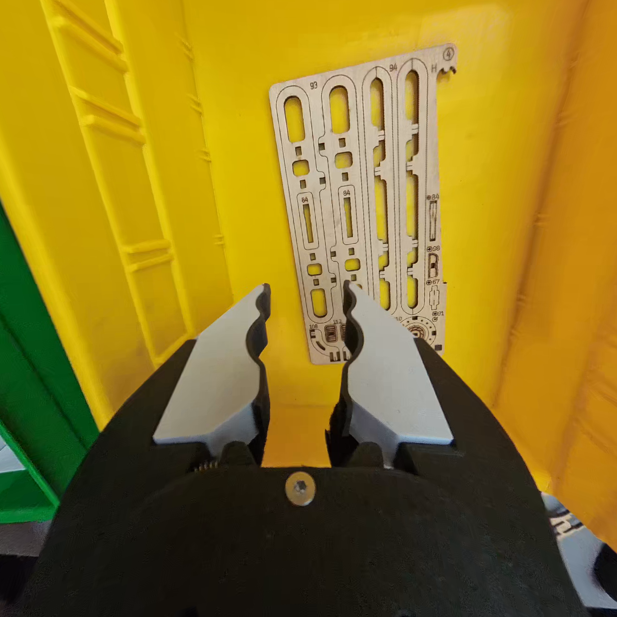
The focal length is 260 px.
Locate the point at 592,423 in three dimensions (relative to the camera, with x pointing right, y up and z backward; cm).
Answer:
(13.2, -5.3, -12.0)

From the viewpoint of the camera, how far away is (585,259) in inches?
4.67

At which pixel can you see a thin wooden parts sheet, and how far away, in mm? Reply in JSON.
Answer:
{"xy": [359, 213], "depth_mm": 151}

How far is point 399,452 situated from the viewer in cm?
6.3

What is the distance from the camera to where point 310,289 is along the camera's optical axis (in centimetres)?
16.8

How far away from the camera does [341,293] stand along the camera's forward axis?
0.550 ft

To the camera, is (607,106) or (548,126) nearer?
(607,106)

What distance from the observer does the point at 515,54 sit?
12.2cm

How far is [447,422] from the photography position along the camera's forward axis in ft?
0.216

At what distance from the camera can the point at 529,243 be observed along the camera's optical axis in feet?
0.486

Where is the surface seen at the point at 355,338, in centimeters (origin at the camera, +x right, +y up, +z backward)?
(1.8, -1.2, -9.9)

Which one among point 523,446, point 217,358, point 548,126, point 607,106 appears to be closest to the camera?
point 217,358

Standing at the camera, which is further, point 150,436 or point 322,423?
point 322,423

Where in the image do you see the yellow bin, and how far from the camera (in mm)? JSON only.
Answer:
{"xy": [500, 200], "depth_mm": 142}

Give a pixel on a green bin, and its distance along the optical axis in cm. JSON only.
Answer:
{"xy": [30, 400], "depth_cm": 12.5}

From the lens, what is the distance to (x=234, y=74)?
0.134 m

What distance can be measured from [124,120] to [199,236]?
5.4cm

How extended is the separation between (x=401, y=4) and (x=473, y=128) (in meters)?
0.065

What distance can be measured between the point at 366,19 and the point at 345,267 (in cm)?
11.8

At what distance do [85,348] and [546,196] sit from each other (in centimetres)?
21.6
